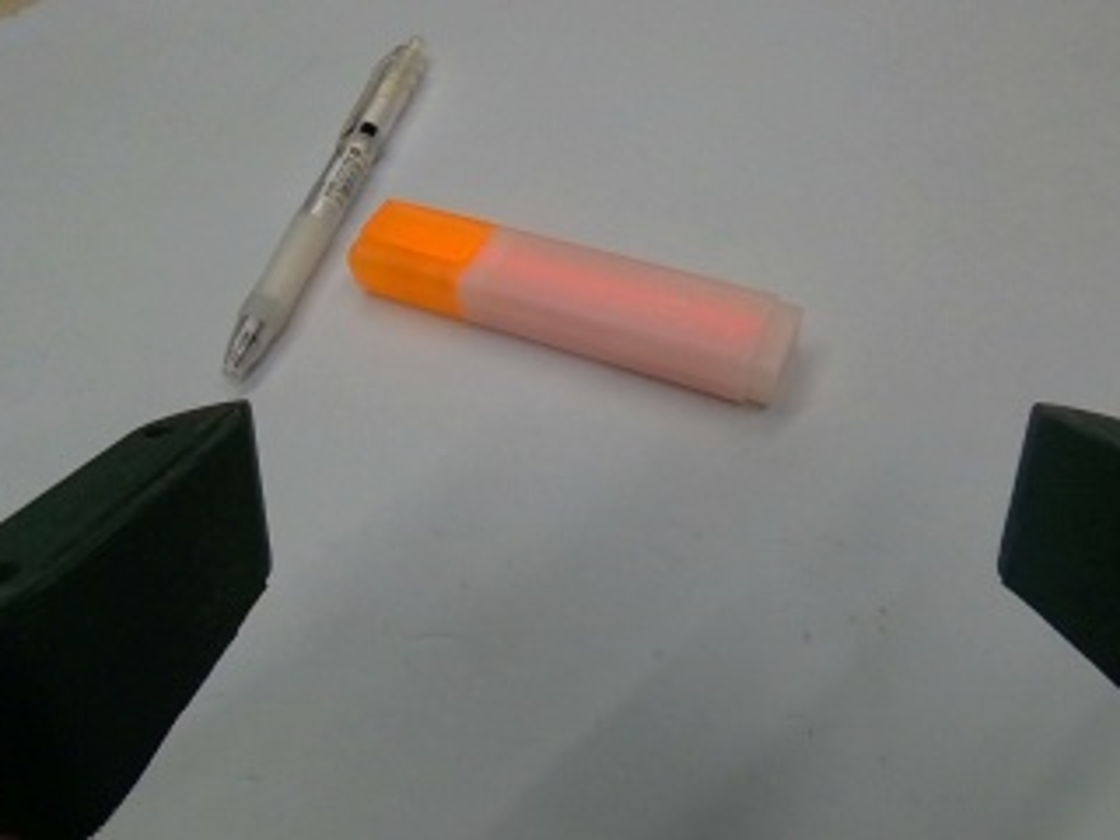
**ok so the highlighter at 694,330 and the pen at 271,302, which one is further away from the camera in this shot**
pen

